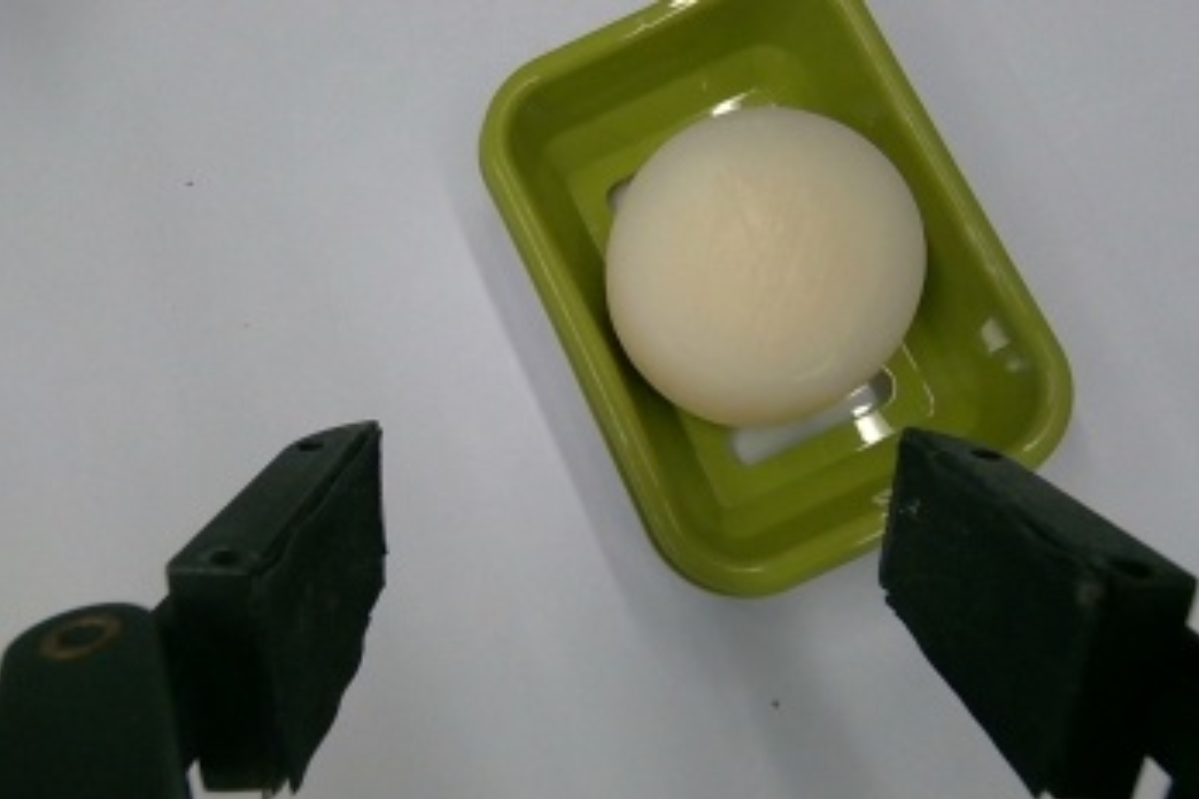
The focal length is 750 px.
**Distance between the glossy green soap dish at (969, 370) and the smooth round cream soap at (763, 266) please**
6.1 centimetres

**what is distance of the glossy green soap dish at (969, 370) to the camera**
17.0 centimetres

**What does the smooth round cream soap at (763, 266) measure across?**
6.6 centimetres

